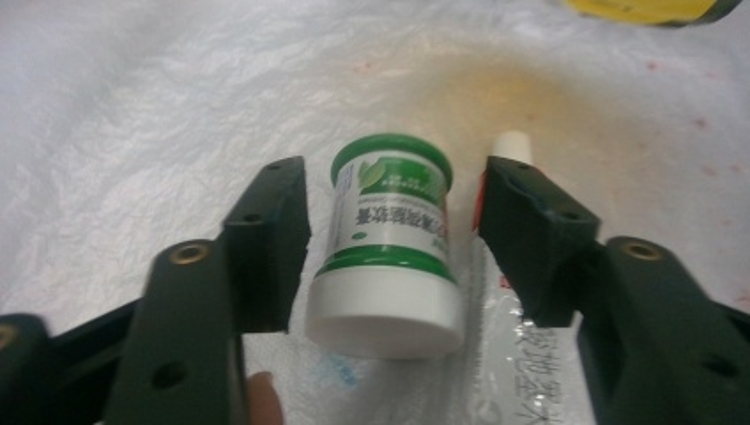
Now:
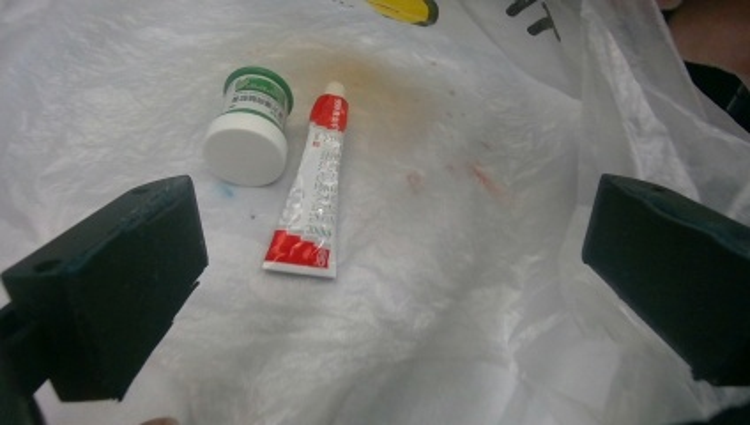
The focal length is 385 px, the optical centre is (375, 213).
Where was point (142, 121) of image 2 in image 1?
[199, 222]
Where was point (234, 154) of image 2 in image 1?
[364, 335]
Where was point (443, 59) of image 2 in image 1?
[664, 56]
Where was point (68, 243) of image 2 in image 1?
on the gripper
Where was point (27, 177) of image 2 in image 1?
hidden
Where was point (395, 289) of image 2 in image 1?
out of view
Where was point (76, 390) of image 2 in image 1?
on the gripper
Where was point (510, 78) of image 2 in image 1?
out of view
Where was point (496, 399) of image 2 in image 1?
out of view
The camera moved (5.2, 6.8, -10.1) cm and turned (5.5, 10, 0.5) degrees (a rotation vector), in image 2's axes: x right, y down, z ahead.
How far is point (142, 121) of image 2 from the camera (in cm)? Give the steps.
In image 1: (199, 222)
Lens distortion: small
Corrected for the turn = (199, 222) rotated by (-5.5, -10, -0.5) degrees = (108, 264)
Disparity in y = 264 - 121 = 143 px
Pixels from centre = 264 - 213 = 51 px
Depth = (focal length × move down - pixels from centre × move ahead) / disparity = (385 × 6.8 - 51 × (-10.1)) / 143 = (2618 - (-515.1)) / 143 = 3133.1 / 143 = 21.9 cm
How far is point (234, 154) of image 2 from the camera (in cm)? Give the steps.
In image 1: (364, 335)
Lens distortion: small
Corrected for the turn = (364, 335) rotated by (-5.5, -10, -0.5) degrees = (295, 381)
Disparity in y = 381 - 154 = 227 px
Pixels from centre = 381 - 213 = 168 px
Depth = (focal length × move down - pixels from centre × move ahead) / disparity = (385 × 6.8 - 168 × (-10.1)) / 227 = (2618 - (-1696.8)) / 227 = 4314.8 / 227 = 19.0 cm
